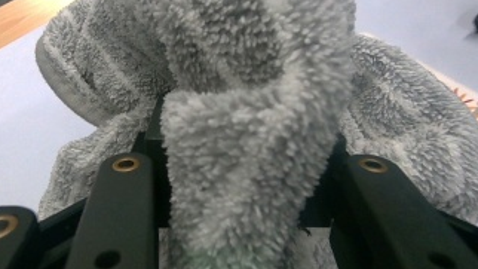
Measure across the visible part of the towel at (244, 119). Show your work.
Real span ≈ 12.7 cm
Opposite edges: (86, 119), (472, 119)
Span in pixels = 472 − 86 = 386 px
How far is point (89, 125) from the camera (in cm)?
27.7
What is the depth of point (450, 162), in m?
0.09
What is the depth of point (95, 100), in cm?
11.9
